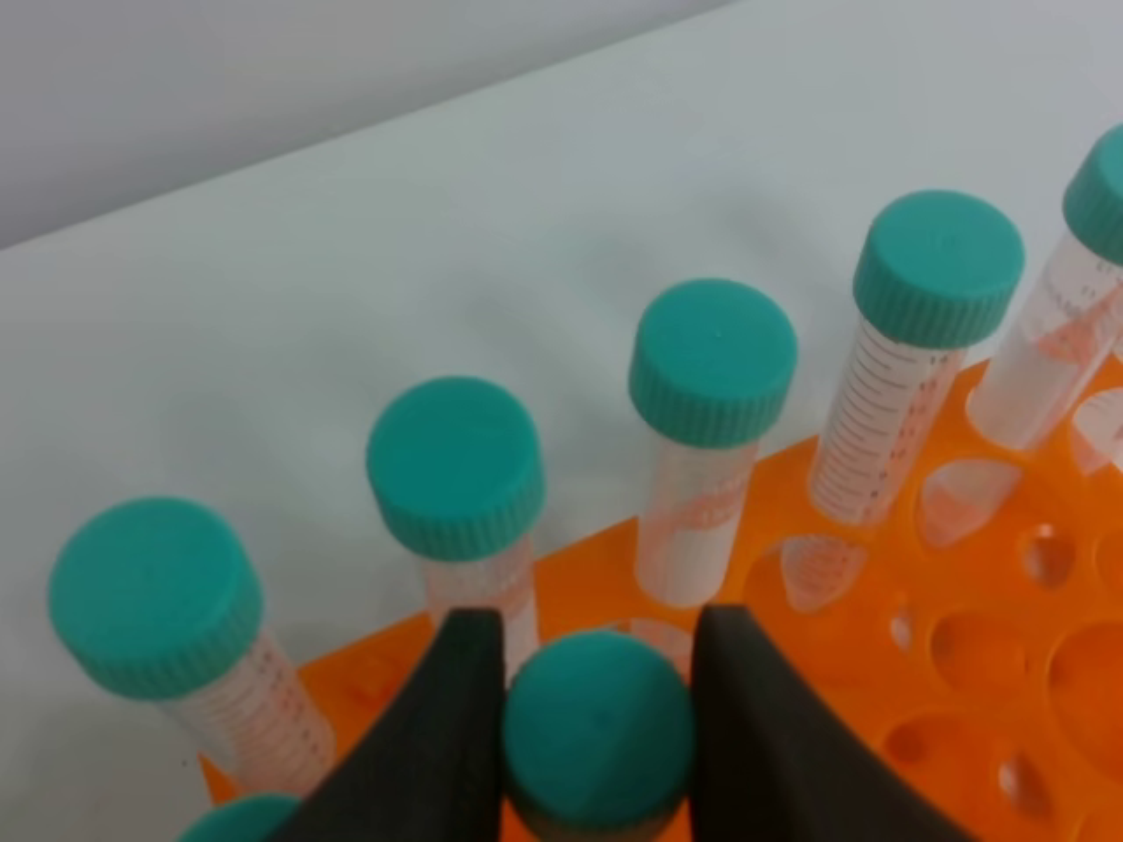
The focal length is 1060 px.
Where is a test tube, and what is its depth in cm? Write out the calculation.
Location: (599, 735)
Opposite edges: (504, 735), (693, 735)
Size in the image = 693 − 504 = 189 px
True size ≈ 1.9 cm
Distance = focal length × true size ÷ size in the image = 1060 × 1.9 ÷ 189 = 10.7 cm
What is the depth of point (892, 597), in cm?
19.9
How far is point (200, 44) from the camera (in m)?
0.32
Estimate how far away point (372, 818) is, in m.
0.08
